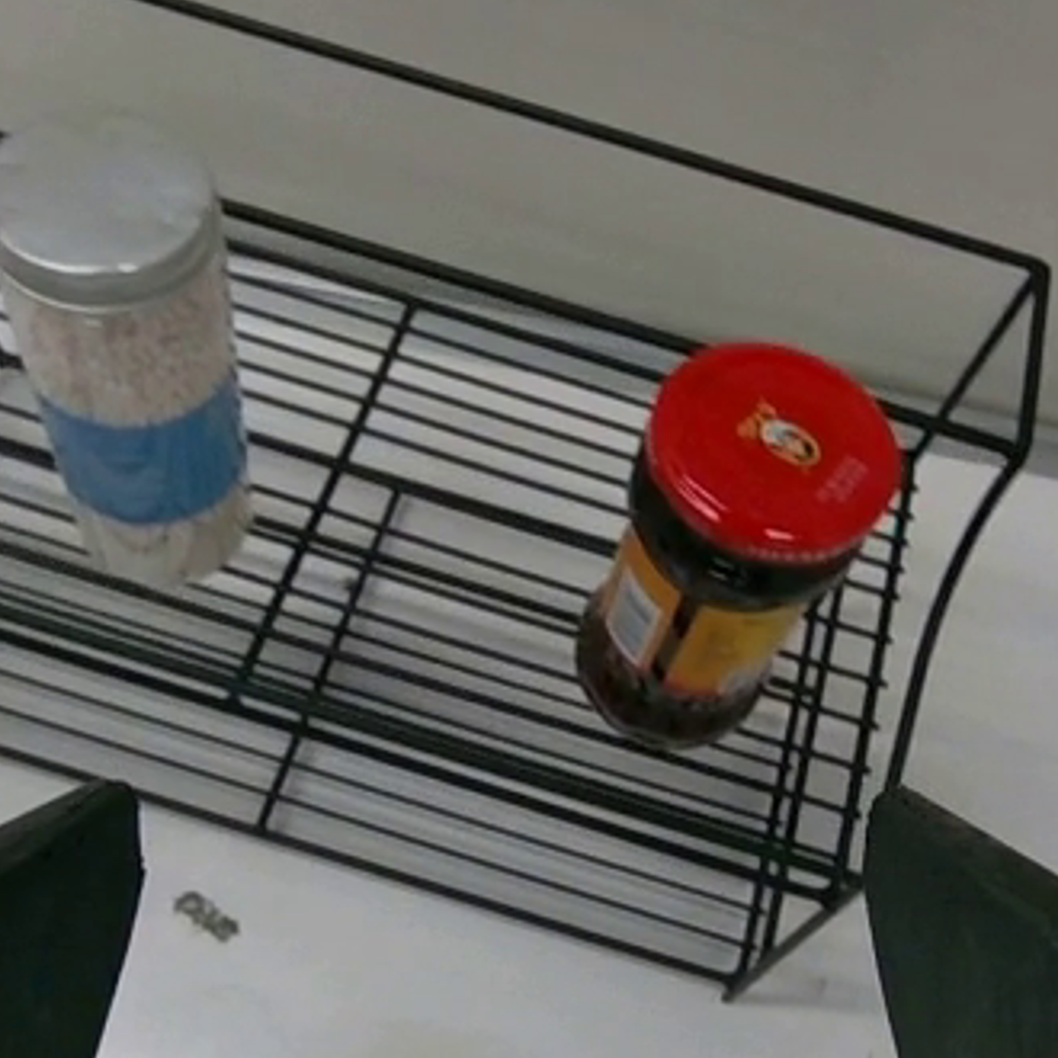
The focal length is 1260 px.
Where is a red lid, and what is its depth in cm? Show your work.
Position in the image: (767, 447)
Edges: (649, 452), (899, 452)
Span in pixels = 899 - 649 = 250 px
Actual span ≈ 6.5 cm
Distance = focal length * actual span / span in pixels = 1260 * 6.5 / 250 = 32.8 cm
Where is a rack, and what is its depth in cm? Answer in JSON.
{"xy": [440, 488], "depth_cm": 62.8}
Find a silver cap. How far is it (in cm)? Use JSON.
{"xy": [100, 213], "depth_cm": 30.7}
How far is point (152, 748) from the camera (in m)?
0.549
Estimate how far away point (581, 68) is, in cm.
55.2
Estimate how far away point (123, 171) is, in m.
0.313
